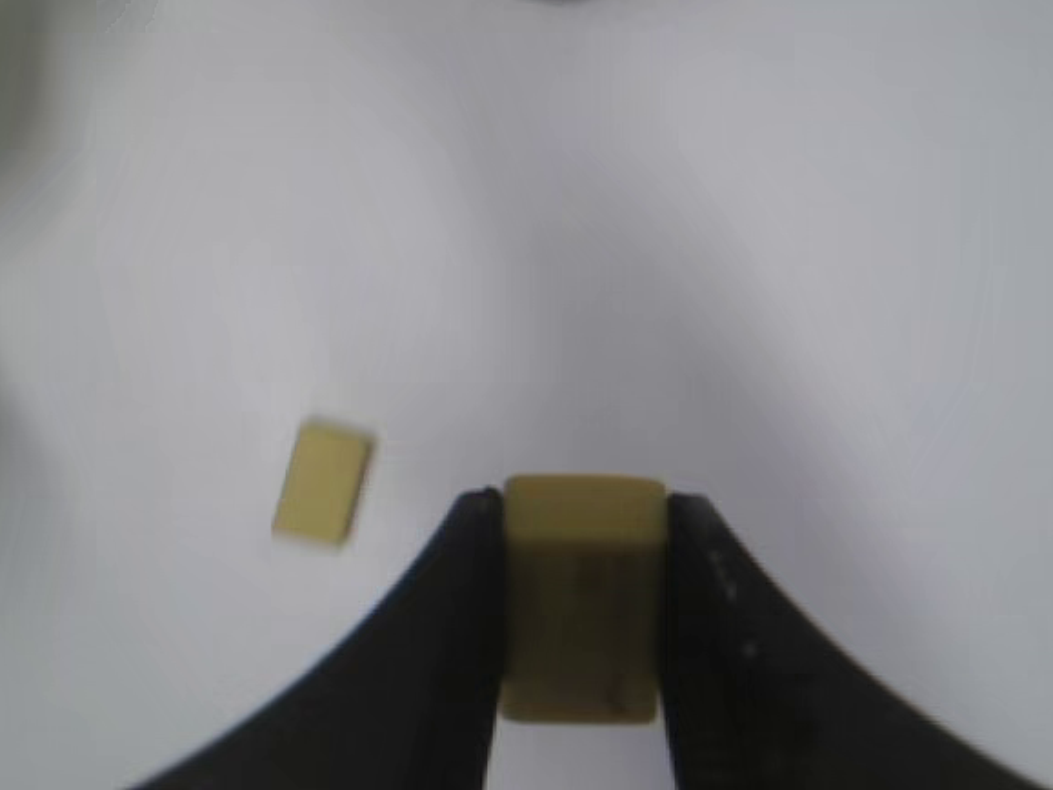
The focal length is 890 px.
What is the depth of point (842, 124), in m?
0.312
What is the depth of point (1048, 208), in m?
0.317
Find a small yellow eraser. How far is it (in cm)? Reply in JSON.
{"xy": [330, 461], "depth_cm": 28.2}
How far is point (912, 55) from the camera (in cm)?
31.6
